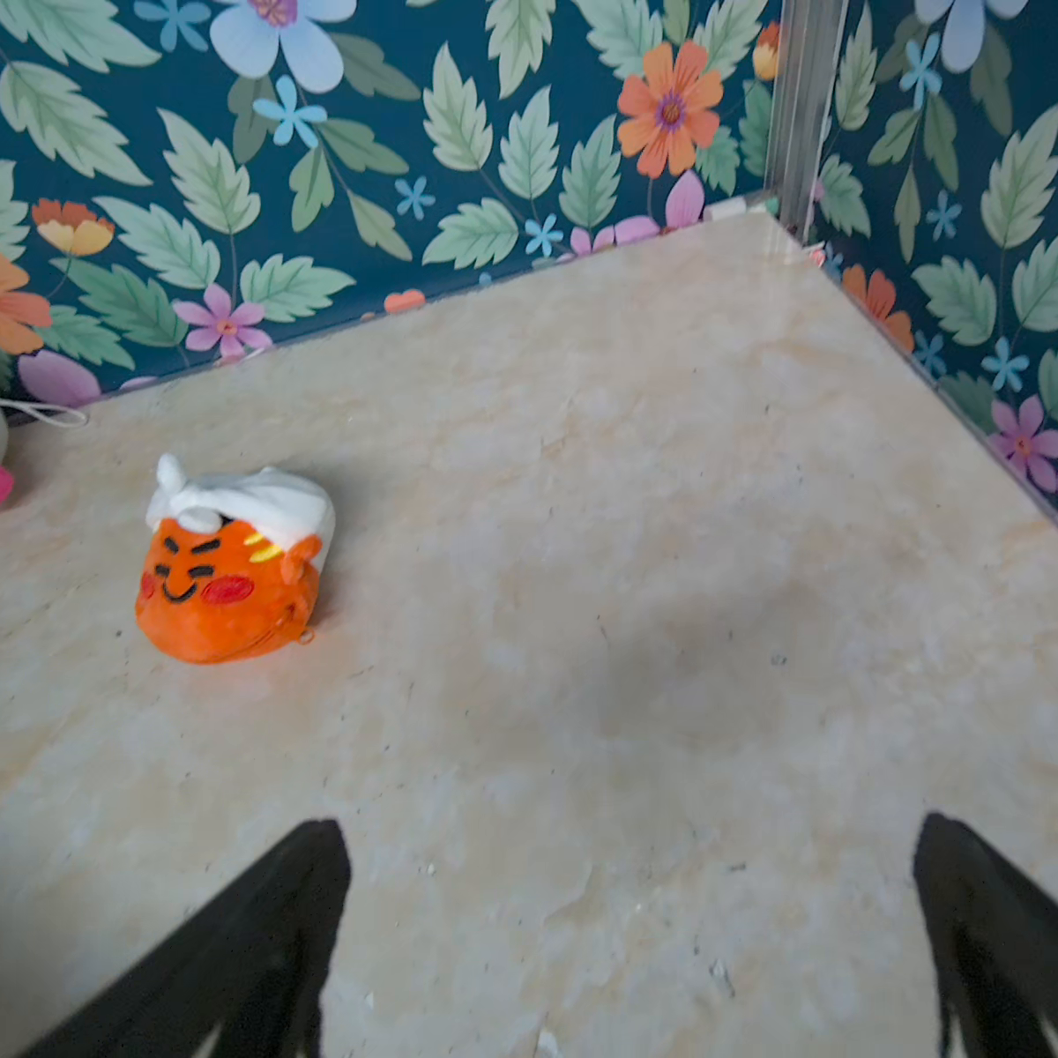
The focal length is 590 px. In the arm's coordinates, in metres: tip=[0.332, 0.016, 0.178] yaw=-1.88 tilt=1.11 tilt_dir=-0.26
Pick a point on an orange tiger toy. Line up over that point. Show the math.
Orange tiger toy: at (242, 534)
Spot straight below the gripper: (651, 939)
Error right in the picture ≈ -0.187 m
Error up in the picture ≈ 0.144 m
Picture right, in the arm's axes = (cos(yaw), sin(yaw)) = (cos(-1.88), sin(-1.88)) = (-0.304, -0.953)
Picture up, in the arm's axes = (-sin(yaw), cos(yaw)) = (0.953, -0.304)
Move = error right × picture right + error up × picture up = -0.187 × (-0.304, -0.953) + 0.144 × (0.953, -0.304) = (0.194, 0.134) m
New position = tip + move = (0.332, 0.016) + (0.194, 0.134) = (0.526, 0.150) m
Length of the move = √(0.194² + 0.134²) = 0.236 m
Lined up to begin with (within 0.02 m)? 0.236 ≥ 0.02, so no
